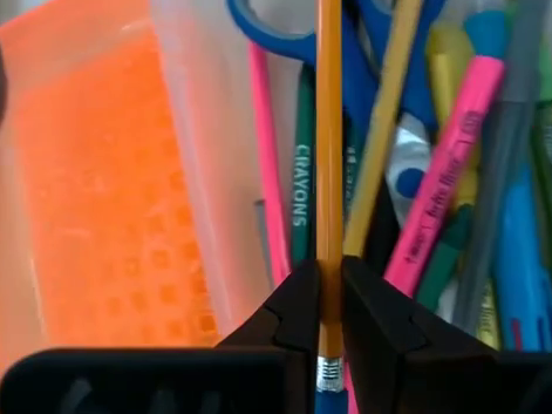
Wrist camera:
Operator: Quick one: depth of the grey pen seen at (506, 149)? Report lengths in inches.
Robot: That's 4.2 in.
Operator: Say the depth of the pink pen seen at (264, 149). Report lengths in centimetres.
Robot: Approximately 15.4 cm.
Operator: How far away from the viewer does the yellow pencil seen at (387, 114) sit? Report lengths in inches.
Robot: The depth is 4.6 in.
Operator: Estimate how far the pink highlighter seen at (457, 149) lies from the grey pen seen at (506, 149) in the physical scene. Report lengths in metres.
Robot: Around 0.014 m, point to point.
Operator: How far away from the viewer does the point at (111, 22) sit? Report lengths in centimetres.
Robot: Approximately 18.8 cm.
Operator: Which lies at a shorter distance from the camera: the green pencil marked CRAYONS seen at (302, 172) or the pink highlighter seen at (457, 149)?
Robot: It looks like the pink highlighter is nearer.
